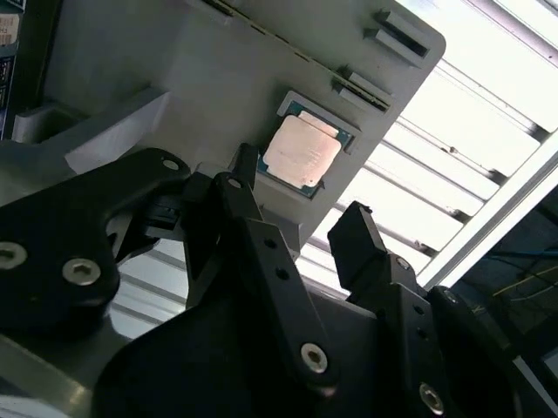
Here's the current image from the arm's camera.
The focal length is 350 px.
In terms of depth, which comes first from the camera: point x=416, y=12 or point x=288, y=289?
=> Looks like point x=288, y=289.
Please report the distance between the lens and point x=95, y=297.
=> 5.9 centimetres.
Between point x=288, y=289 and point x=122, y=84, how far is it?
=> ~20.8 centimetres
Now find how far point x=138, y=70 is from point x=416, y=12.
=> Just about 17.8 centimetres.
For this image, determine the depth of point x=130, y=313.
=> Estimated at 33.4 centimetres.
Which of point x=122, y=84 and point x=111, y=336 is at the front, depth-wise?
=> The closer one is point x=111, y=336.
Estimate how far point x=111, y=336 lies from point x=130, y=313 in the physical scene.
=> 30.6 centimetres
